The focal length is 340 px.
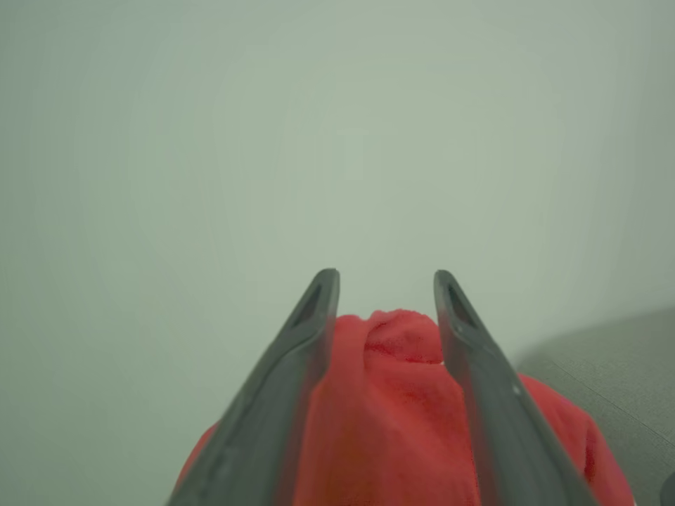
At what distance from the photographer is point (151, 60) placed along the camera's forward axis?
1.315 ft

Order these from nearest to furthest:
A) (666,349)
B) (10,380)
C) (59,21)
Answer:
(59,21) < (10,380) < (666,349)

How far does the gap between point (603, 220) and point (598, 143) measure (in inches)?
6.38

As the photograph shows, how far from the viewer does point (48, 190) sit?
1.337ft

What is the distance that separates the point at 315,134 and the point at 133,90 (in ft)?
0.677

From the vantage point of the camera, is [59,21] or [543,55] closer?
[59,21]

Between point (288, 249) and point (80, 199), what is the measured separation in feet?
0.799

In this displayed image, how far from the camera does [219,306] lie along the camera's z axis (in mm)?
490

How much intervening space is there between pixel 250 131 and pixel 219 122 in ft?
0.118

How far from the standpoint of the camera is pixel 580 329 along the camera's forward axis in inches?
27.78

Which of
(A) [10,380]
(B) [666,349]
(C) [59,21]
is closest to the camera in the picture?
(C) [59,21]

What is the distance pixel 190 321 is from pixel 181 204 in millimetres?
159

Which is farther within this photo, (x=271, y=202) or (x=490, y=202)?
(x=490, y=202)

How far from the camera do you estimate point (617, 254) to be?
67.3 centimetres

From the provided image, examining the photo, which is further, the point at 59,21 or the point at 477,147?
the point at 477,147

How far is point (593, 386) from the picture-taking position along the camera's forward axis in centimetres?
49.5

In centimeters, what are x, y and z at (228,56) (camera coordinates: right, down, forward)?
(-12.6, -22.9, 41.8)

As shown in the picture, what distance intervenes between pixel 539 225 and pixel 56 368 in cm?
77.8

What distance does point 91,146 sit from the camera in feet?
1.338

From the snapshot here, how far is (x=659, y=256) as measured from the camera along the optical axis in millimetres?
718

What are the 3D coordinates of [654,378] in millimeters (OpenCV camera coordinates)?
(515, 205, 468)

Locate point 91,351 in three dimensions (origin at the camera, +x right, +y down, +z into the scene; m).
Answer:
(-0.316, 0.128, 0.462)

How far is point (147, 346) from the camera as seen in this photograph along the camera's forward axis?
0.478m
